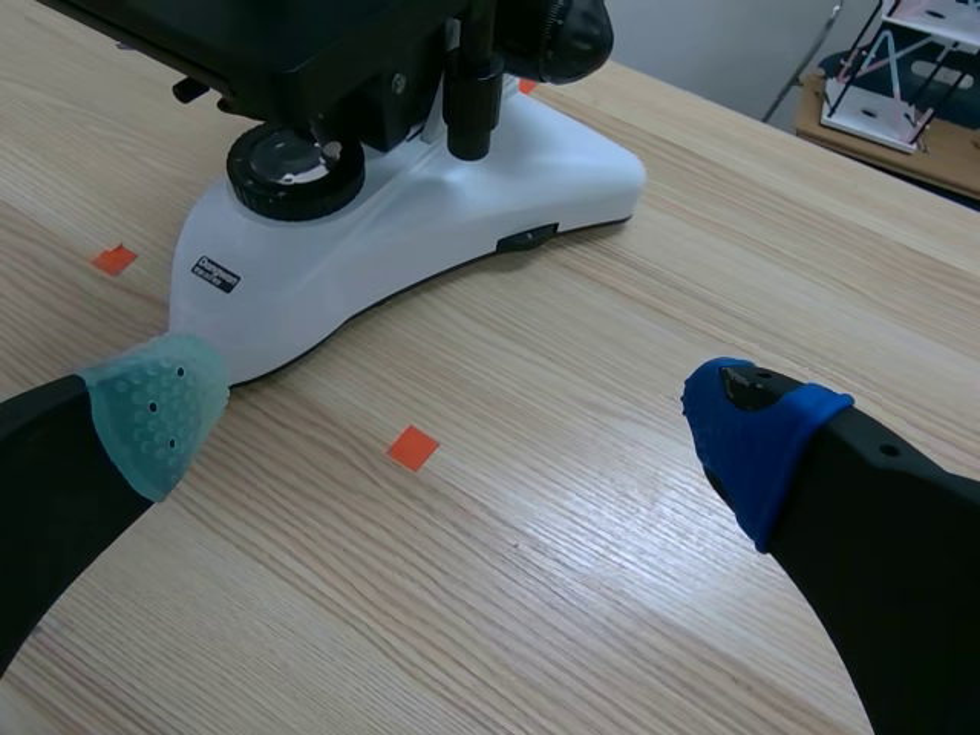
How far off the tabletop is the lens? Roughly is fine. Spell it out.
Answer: two hundred eighty millimetres
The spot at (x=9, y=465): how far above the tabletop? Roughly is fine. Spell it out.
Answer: two hundred four millimetres
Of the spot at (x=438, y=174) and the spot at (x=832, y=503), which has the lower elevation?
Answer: the spot at (x=438, y=174)
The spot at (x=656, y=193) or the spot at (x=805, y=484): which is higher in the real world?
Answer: the spot at (x=805, y=484)
